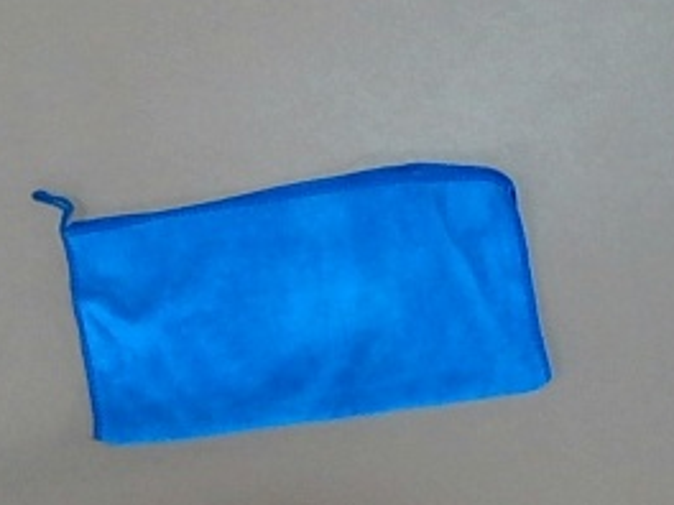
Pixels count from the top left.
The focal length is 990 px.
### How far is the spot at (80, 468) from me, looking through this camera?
around 641 mm

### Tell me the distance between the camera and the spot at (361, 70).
around 633 mm

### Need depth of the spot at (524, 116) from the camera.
around 632 mm

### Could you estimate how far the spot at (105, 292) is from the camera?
around 636 mm

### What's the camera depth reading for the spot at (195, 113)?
around 638 mm

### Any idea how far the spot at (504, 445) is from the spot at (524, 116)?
around 209 mm

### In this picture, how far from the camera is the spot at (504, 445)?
around 630 mm

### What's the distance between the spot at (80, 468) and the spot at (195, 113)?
around 242 mm

